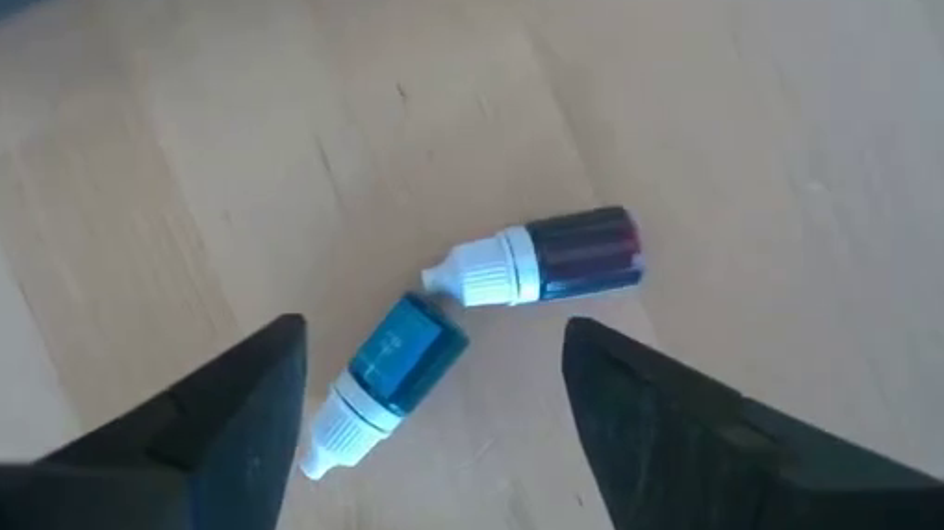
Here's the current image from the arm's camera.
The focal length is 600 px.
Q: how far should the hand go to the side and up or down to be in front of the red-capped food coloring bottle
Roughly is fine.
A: Right by 28 mm / up by 9 mm.
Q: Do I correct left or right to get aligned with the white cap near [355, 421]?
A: Left.
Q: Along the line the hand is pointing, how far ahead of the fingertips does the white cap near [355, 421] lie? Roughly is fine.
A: 9 mm.
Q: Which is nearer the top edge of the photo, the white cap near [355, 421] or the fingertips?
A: The fingertips.
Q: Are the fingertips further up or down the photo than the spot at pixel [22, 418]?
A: Up.
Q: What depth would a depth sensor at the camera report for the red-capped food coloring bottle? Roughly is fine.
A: 127 mm.
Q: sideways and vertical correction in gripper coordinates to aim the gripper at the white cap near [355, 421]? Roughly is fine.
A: Left by 17 mm / down by 23 mm.
